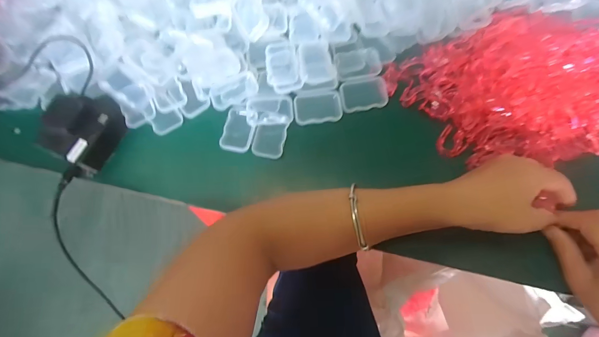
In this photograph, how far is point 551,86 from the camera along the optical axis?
332 mm

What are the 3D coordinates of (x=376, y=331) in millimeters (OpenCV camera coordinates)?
(123, 259, 487)

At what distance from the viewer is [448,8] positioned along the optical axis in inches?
15.17

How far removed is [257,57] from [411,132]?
29.9cm

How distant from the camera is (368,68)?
0.395m

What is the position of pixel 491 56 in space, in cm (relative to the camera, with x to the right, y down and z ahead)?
(22.1, -12.9, 35.2)

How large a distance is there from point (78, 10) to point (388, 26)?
1.252ft

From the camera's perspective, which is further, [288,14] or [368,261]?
[368,261]

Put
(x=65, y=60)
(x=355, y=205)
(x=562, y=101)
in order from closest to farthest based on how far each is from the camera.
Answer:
(x=355, y=205) < (x=562, y=101) < (x=65, y=60)

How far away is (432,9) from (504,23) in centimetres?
8.4

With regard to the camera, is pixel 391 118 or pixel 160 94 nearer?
pixel 160 94

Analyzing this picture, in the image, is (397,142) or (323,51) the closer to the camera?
(323,51)

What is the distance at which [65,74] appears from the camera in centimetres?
38.8

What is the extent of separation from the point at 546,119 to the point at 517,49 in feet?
0.293

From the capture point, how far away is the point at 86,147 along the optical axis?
0.339 meters

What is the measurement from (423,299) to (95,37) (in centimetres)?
96.1

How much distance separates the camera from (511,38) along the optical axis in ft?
1.198

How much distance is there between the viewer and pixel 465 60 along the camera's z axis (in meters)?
0.368

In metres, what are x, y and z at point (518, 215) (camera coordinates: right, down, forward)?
(0.194, 0.042, 0.271)

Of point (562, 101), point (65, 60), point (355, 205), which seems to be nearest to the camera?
point (355, 205)

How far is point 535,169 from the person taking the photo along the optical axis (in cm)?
27.0

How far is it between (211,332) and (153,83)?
0.292 meters

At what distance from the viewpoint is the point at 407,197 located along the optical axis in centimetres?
28.0
